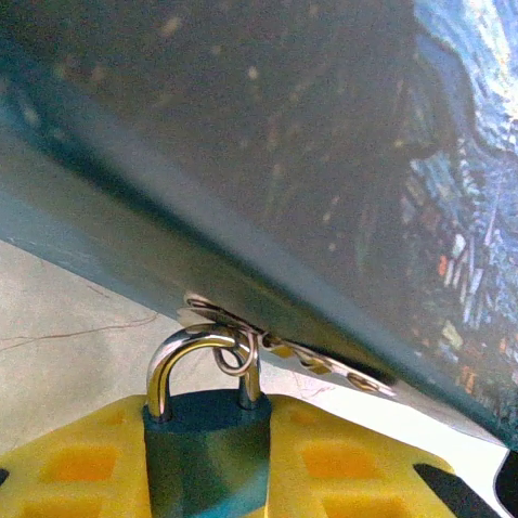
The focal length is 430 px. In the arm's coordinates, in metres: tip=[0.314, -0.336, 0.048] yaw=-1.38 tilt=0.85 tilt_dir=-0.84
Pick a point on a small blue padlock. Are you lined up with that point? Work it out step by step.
Small blue padlock: at (204, 467)
Where the gripper would land if lowered vertically: (130, 389)
Offset right in the picture ~ -0.012 m, ignoring height (the point only appears right of the landing spot because of the viewpoint)
Offset up in the picture ~ -0.002 m
Picture right, in the arm's axes = (cos(yaw), sin(yaw)) = (cos(-1.38), sin(-1.38)) = (0.190, -0.982)
Picture up, in the arm's axes = (-sin(yaw), cos(yaw)) = (0.982, 0.190)
Move = offset right * picture right + offset up * picture up = -0.012 * (0.190, -0.982) + (-0.002) * (0.982, 0.190) = (-0.004, 0.011) m
Goal = tip + move = (0.314, -0.336) + (-0.004, 0.011) = (0.310, -0.325) m
Length of the move = sqrt((-0.004)**2 + 0.011**2) = 0.012 m
Lined up (within 0.02 m)? 0.012 < 0.02, so yes
